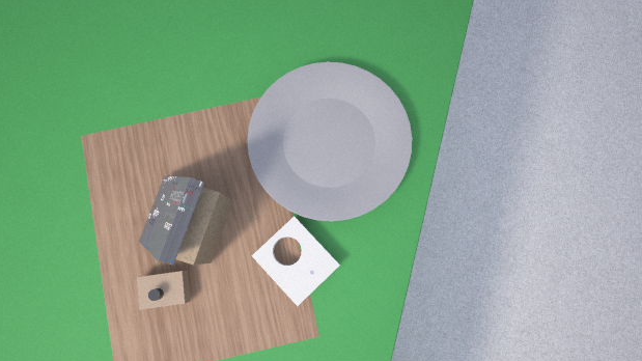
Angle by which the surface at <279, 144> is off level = 15 deg
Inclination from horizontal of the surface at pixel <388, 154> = 18 deg
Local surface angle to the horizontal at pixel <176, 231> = 34 deg
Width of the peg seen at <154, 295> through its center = 17 millimeters
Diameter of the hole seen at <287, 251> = 43 millimeters
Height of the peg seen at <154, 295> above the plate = 14 millimeters
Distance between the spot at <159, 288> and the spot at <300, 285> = 205 millimeters
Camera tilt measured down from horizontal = 79 deg
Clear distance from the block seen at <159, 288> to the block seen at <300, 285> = 103 millimeters
